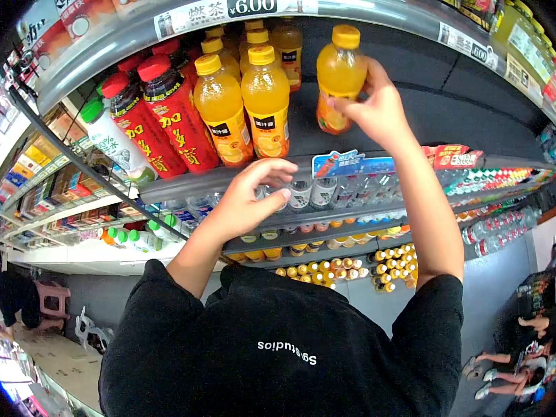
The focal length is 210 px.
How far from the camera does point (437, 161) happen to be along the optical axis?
0.389 meters

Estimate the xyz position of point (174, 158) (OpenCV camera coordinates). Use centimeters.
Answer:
(-17.7, -8.6, 32.8)

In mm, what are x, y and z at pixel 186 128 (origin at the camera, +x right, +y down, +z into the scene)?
(-129, -113, 266)

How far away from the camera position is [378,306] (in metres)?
1.302

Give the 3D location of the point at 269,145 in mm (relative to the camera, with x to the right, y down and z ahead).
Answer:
(-14, -100, 329)

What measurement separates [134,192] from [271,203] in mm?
309

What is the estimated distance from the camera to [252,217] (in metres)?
0.260

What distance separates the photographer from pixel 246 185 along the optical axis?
263mm

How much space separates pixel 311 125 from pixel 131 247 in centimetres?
76.9

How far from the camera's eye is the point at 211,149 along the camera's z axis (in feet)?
1.100

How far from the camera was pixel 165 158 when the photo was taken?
319mm

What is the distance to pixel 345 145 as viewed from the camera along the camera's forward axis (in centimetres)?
36.8

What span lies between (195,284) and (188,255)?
0.060m

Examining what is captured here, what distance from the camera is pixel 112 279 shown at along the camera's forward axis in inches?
52.58

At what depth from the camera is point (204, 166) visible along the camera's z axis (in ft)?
1.146
